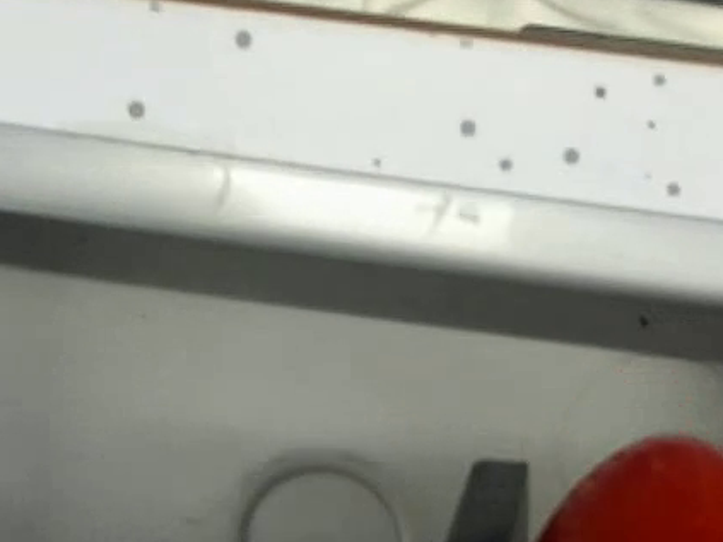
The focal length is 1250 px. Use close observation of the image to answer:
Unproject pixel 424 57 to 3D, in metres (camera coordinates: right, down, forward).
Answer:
(0.012, -0.038, 0.228)

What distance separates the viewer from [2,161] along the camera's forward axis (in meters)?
0.235

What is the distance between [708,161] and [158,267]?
13.7 cm

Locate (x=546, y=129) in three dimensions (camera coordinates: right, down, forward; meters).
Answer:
(0.033, -0.025, 0.226)

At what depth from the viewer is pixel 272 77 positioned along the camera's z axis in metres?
0.231

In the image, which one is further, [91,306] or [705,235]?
[91,306]

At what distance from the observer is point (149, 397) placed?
0.305 metres

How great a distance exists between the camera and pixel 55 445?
1.015 ft

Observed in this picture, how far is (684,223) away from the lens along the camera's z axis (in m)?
0.221

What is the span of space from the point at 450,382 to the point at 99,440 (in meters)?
0.087

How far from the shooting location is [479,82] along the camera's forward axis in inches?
8.93

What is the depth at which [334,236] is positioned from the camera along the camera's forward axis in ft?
0.752

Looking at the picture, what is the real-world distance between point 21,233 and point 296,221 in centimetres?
10.2

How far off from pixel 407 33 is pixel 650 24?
13.3 cm

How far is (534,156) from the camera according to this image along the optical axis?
22.6 centimetres

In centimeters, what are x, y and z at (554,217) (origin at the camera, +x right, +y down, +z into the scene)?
(3.5, -0.9, 22.4)

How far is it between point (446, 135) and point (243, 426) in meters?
0.106

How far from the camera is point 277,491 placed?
0.994ft

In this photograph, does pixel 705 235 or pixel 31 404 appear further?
pixel 31 404

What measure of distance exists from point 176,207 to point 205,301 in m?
0.071

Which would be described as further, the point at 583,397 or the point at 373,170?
the point at 583,397
